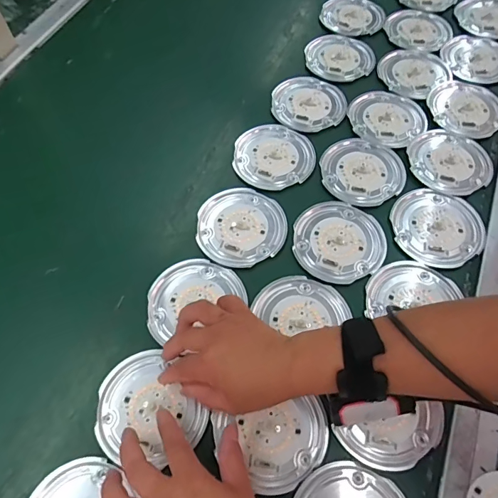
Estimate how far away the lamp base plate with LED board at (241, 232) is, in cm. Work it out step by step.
Endpoints: (196, 228), (288, 228)
Real size ≈ 10.9 cm
Apparent size = 288 - 196 = 92 px
Focal length ≈ 420 px
Distance = focal length · real size / apparent size = 420 · 10.9 / 92 = 49.8 cm
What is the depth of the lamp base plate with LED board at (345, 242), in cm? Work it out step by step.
Endpoints: (292, 244), (387, 244)
Real size ≈ 11.0 cm
Apparent size = 387 - 292 = 95 px
Distance = focal length · real size / apparent size = 420 · 11.0 / 95 = 48.6 cm
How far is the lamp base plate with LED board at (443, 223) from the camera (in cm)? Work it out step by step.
Endpoints: (392, 228), (485, 228)
Real size ≈ 10.9 cm
Apparent size = 485 - 392 = 93 px
Distance = focal length · real size / apparent size = 420 · 10.9 / 93 = 49.2 cm
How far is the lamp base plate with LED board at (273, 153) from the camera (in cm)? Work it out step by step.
Endpoints: (232, 160), (316, 160)
Real size ≈ 10.8 cm
Apparent size = 316 - 232 = 84 px
Distance = focal length · real size / apparent size = 420 · 10.8 / 84 = 54.0 cm
